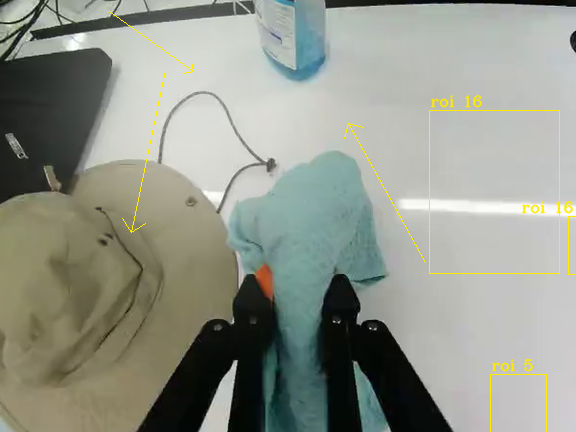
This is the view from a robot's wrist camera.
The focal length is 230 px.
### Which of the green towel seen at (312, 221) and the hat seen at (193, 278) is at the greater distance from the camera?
the hat

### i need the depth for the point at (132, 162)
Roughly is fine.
roughly 323 mm

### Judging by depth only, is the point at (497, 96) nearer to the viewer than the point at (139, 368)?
no

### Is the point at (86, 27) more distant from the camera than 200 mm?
yes

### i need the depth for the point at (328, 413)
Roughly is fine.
roughly 84 mm

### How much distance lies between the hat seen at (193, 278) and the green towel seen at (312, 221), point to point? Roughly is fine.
roughly 186 mm

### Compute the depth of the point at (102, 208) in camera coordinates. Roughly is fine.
roughly 272 mm

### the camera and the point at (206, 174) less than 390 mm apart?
yes

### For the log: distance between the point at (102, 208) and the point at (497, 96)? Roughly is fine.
roughly 516 mm

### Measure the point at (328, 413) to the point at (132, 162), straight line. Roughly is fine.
roughly 363 mm

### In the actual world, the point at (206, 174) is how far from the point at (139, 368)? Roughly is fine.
roughly 222 mm

